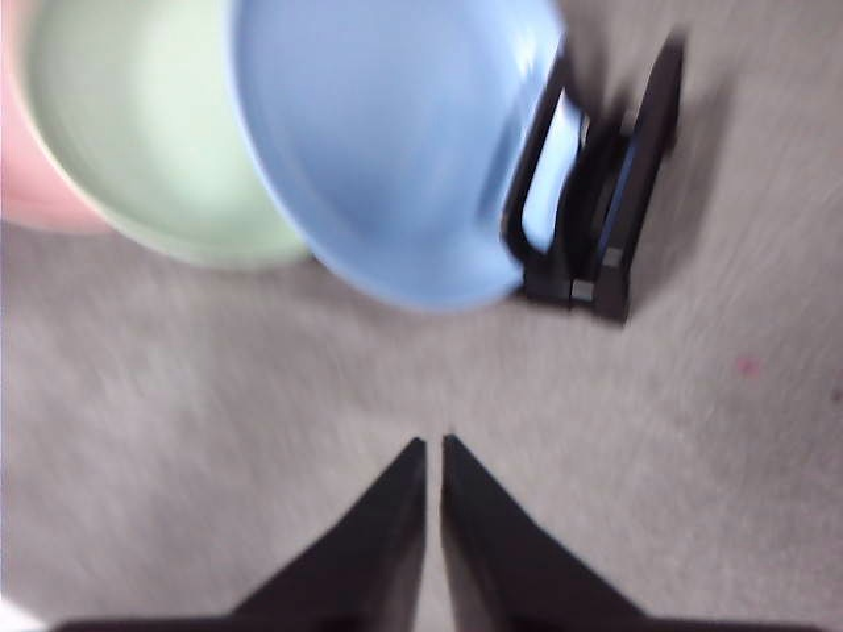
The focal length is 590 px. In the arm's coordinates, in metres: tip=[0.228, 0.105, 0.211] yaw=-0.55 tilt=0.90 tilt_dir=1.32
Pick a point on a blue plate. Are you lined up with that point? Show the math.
Blue plate: pixel (383, 146)
Going straight down, the gripper lands at: (568, 549)
Gap right in the image ~ -0.055 m
Gap up in the image ~ 0.173 m
Image right, in the arm's axes = (cos(yaw), sin(yaw)) = (cos(-0.55), sin(-0.55)) = (0.853, -0.523)
Image up, in the arm's axes = (-sin(yaw), cos(yaw)) = (0.523, 0.853)
Move = gap right * image right + gap up * image up = -0.055 * (0.853, -0.523) + 0.173 * (0.523, 0.853) = (0.044, 0.176) m
Goal = tip + move = (0.228, 0.105) + (0.044, 0.176) = (0.272, 0.281) m
Distance to move = sqrt(0.044**2 + 0.176**2) = 0.181 m
Lined up (within 0.02 m)? 0.181 >= 0.02, so no
